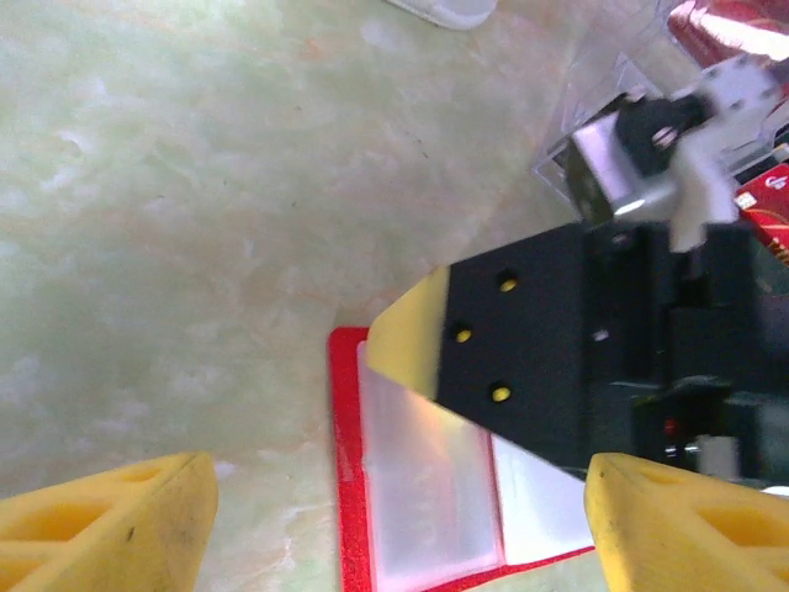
gripper advance needed to reach the red credit card near (762, 197) (millimetres): 219
the red credit card near (762, 197) horizontal side vs hand: right
